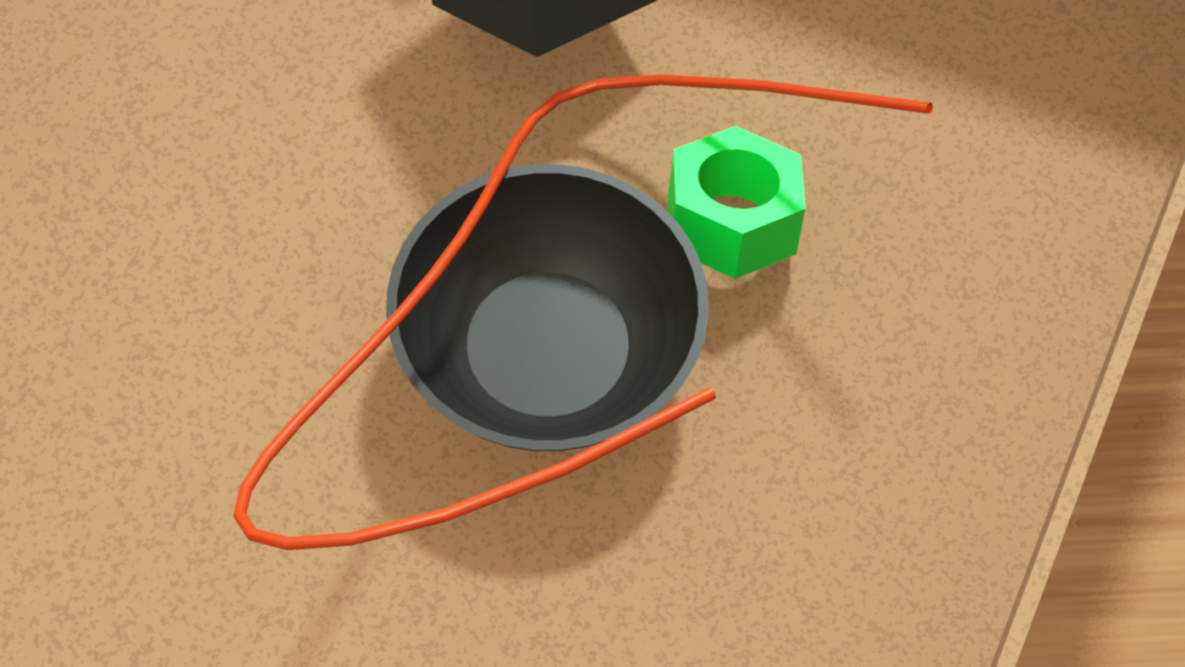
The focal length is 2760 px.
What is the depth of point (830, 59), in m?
0.872
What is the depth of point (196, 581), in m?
0.789
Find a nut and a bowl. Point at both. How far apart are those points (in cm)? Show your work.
Nut: at (746, 178), depth ≈ 83.9 cm
Bowl: at (550, 309), depth ≈ 82.6 cm
Difference in the image plane ≈ 7.2 cm
Depth difference = 83.9 − 82.6 = 1.3 cm
Total distance = √(difference in the image plane² + depth difference²) = √(7.2² + 1.3²) = 7.3 cm
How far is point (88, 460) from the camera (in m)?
0.806
